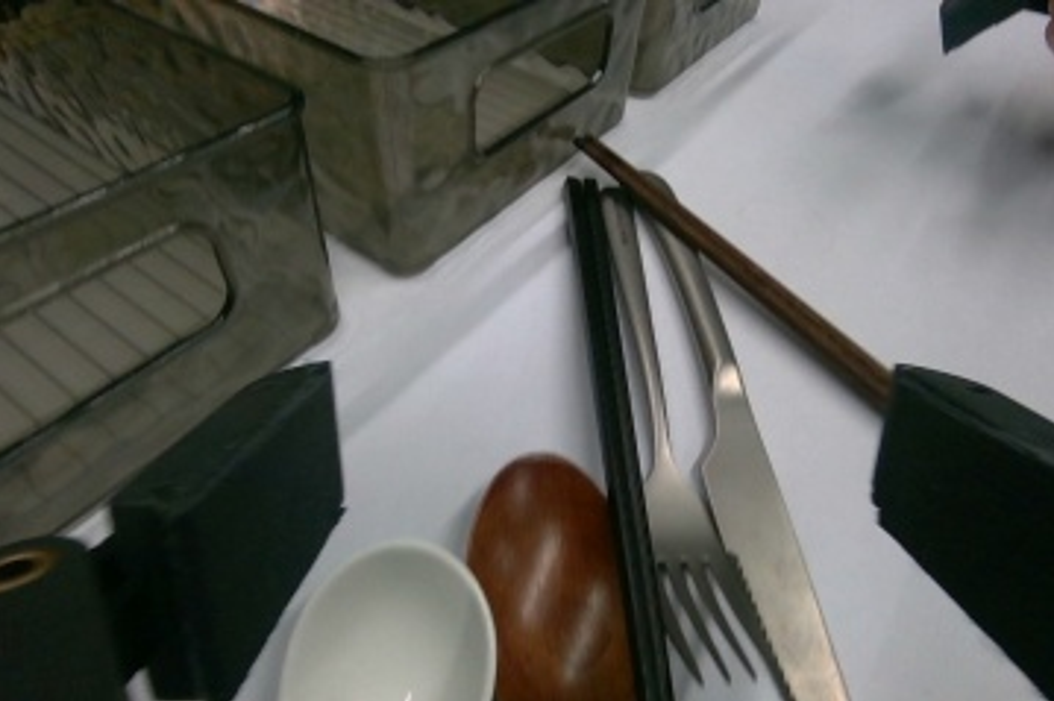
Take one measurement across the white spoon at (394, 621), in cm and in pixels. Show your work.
Physical span ≈ 4.1 cm
Opposite edges: (295, 621), (491, 621)
Apparent span = 491 - 295 = 196 px
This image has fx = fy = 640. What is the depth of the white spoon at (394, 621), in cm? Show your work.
Distance = focal length * physical span / apparent span = 640 * 4.1 / 196 = 13.4 cm
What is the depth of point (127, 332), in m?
0.194
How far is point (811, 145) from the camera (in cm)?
30.7
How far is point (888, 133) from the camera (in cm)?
32.0
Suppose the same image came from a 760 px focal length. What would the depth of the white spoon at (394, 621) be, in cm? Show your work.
Distance = focal length * physical span / apparent span = 760 * 4.1 / 196 = 15.9 cm
